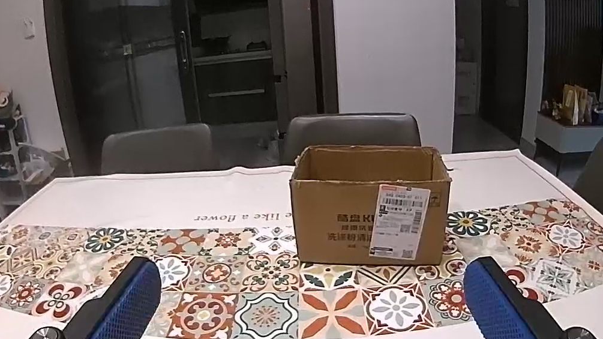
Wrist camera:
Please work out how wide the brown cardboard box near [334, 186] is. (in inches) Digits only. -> 8.8
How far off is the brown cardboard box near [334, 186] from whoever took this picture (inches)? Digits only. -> 20.1
